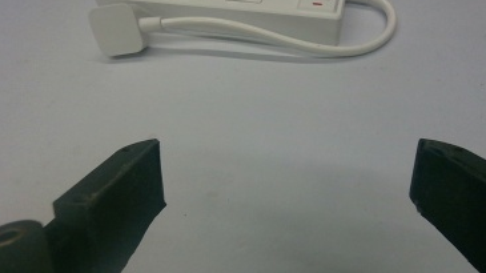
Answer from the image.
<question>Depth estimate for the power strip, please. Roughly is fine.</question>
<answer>0.23 metres</answer>
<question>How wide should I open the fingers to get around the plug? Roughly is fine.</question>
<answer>0.04 metres</answer>
